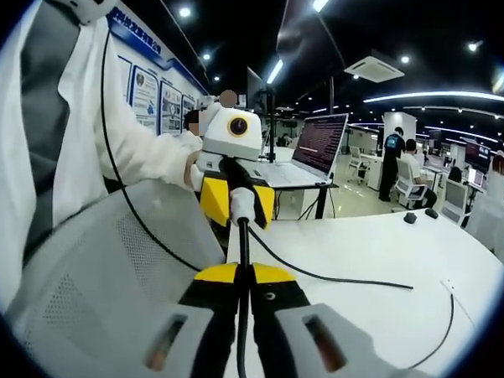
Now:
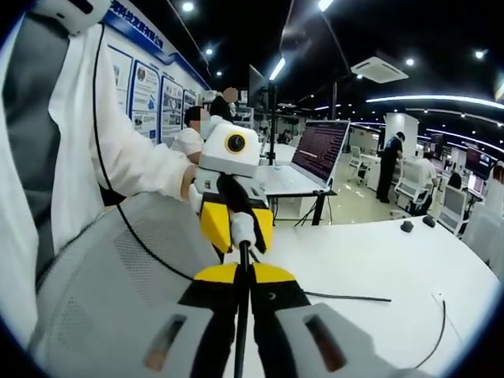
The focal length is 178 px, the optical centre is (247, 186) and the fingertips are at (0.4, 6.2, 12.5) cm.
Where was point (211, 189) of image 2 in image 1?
[213, 168]
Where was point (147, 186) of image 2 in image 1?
[150, 173]
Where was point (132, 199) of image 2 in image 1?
[135, 185]
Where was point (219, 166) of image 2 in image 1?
[221, 149]
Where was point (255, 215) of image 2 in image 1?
[256, 191]
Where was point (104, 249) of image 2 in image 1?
[105, 229]
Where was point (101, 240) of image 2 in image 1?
[102, 219]
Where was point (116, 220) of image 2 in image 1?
[120, 202]
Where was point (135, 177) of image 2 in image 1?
[138, 164]
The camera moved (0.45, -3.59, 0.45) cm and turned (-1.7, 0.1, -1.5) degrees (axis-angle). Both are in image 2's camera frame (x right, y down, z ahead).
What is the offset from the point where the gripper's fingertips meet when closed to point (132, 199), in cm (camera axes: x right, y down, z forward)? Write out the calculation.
Match in image 1: (135, 185)
Lens distortion: too large to triangulate
Estimated depth ≈ 23.9 cm
Right of the camera ≈ -18.1 cm
Down from the camera ≈ 2.1 cm
Offset = (right, down, depth) − fingertips = (-18.1, 2.1, 23.9) − (0.4, 6.2, 12.5) = (-18.5, -4.1, 11.4) cm
Between the fingers? no
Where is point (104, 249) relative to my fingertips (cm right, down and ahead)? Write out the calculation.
Match in image 1: (105, 229)
Lens distortion: too large to triangulate
Estimated depth ≈ 15.8 cm
Right of the camera ≈ -17.9 cm
Down from the camera ≈ 7.9 cm
Offset = (right, down, depth) − fingertips = (-17.9, 7.9, 15.8) − (0.4, 6.2, 12.5) = (-18.3, 1.7, 3.3) cm
Between the fingers? no
